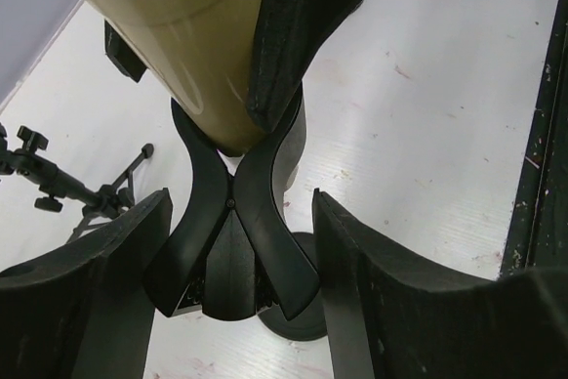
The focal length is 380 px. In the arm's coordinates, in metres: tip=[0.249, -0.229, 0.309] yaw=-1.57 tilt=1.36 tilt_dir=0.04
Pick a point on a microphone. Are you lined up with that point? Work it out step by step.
Microphone: at (169, 13)
Going straight down, the gripper lands at: (241, 202)
Error right in the picture ≈ 0.009 m, after correcting for the viewing angle (in raw pixels, the point is left of the landing spot)
Error up in the picture ≈ 0.002 m
Picture right, in the arm's axes = (cos(yaw), sin(yaw)) = (cos(-1.57), sin(-1.57)) = (0.001, -1.000)
Picture up, in the arm's axes = (-sin(yaw), cos(yaw)) = (1.000, 0.001)
Move = error right × picture right + error up × picture up = 0.009 × (0.001, -1.000) + 0.002 × (1.000, 0.001) = (0.002, -0.009) m
Target = tip + move = (0.249, -0.229) + (0.002, -0.009) = (0.251, -0.238) m
Length of the move = √(0.002² + (-0.009)²) = 0.009 m
Lined up (within 0.02 m)? 0.009 < 0.02, so yes
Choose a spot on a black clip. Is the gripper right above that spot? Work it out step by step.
Black clip: at (227, 257)
Going straight down, the gripper lands at: (241, 202)
Error right in the picture ≈ 0.004 m
Error up in the picture ≈ -0.028 m
Picture right, in the arm's axes = (cos(yaw), sin(yaw)) = (cos(-1.57), sin(-1.57)) = (0.001, -1.000)
Picture up, in the arm's axes = (-sin(yaw), cos(yaw)) = (1.000, 0.001)
Move = error right × picture right + error up × picture up = 0.004 × (0.001, -1.000) + (-0.028) × (1.000, 0.001) = (-0.028, -0.004) m
Target = tip + move = (0.249, -0.229) + (-0.028, -0.004) = (0.221, -0.233) m
Length of the move = √((-0.028)² + (-0.004)²) = 0.028 m
Lined up (within 0.02 m)? 0.028 ≥ 0.02, so no
